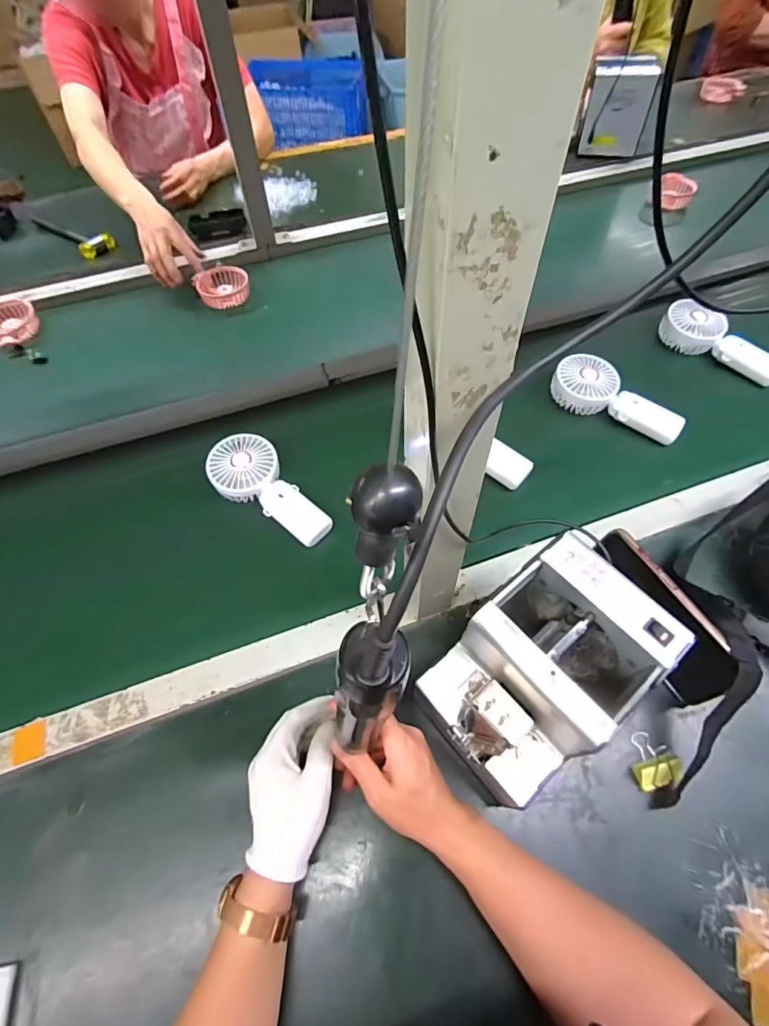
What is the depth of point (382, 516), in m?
0.136
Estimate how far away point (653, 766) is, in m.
0.424
